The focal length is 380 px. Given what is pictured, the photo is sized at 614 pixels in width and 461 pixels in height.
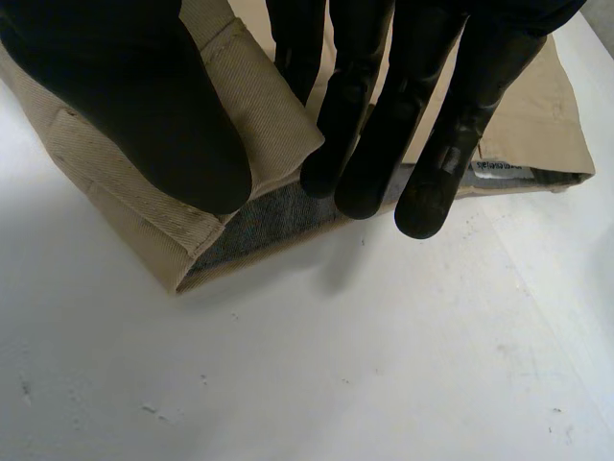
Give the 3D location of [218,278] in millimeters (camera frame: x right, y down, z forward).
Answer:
(-30, 18, 131)

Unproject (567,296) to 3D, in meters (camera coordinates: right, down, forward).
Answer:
(0.166, 0.043, 0.235)

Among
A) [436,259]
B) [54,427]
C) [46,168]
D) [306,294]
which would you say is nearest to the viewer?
[54,427]

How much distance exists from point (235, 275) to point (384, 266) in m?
0.07

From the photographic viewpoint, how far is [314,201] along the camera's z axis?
0.17m

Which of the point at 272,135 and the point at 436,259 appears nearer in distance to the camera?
the point at 272,135

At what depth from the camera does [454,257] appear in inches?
7.70

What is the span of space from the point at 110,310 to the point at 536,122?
28.9 centimetres

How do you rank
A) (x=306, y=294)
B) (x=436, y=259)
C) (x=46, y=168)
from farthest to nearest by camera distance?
(x=436, y=259) > (x=306, y=294) > (x=46, y=168)

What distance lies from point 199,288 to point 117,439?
0.05 m

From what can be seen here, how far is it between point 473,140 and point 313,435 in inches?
4.27

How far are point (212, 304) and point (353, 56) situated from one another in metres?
0.10

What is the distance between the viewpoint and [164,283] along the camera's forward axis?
0.12 meters

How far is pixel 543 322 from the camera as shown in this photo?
0.21 meters

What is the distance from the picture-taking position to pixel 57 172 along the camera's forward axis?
0.386 ft

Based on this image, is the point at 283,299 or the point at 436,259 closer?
the point at 283,299

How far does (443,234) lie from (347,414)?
107 mm

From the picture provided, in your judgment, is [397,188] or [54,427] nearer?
[54,427]

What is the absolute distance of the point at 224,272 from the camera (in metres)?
0.13

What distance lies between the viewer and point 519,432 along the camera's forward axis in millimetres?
171

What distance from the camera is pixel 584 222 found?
28.7 cm

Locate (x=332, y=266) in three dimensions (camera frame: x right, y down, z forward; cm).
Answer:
(1.2, 1.6, 15.7)

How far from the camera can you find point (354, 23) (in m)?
0.12
